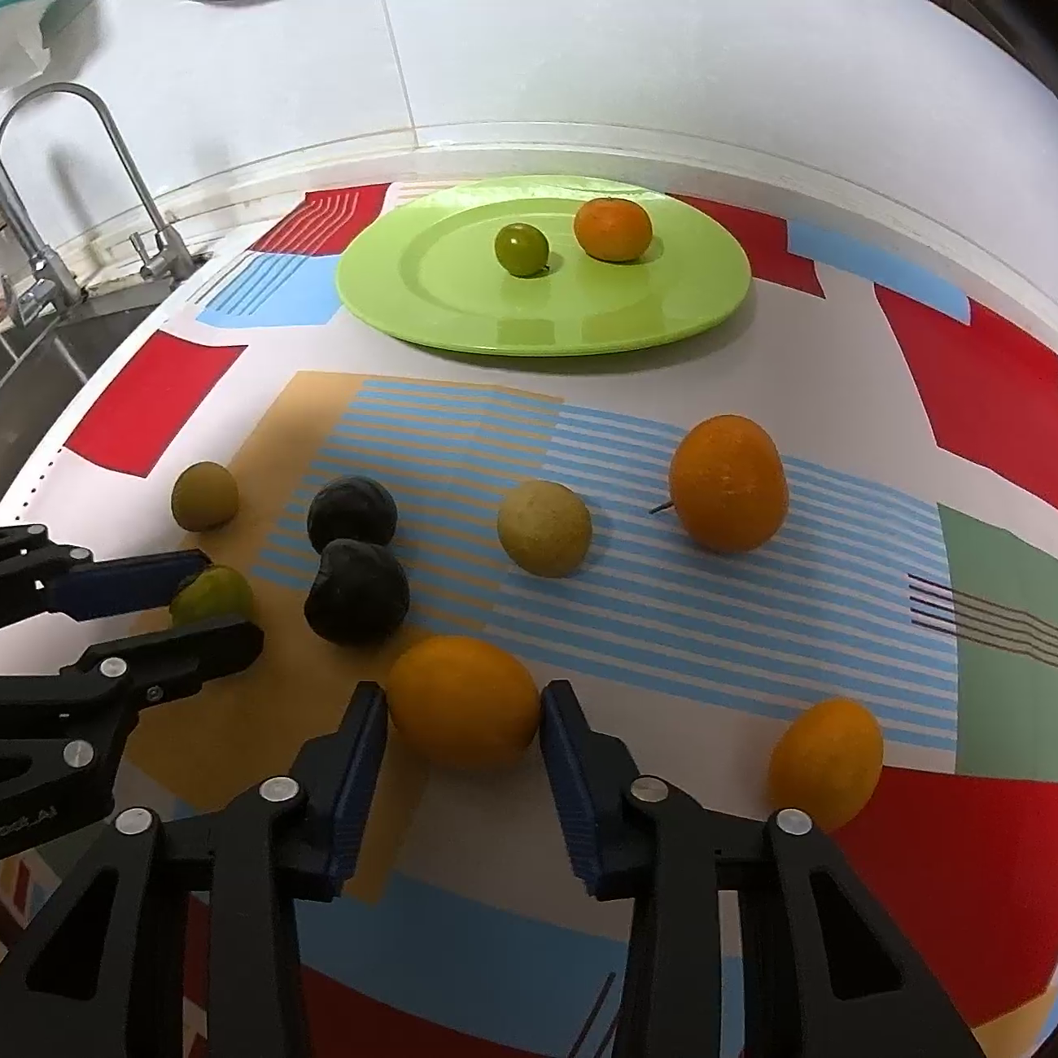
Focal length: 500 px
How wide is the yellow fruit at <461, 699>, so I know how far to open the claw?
4 cm
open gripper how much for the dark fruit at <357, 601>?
3 cm
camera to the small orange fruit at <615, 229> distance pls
21 cm
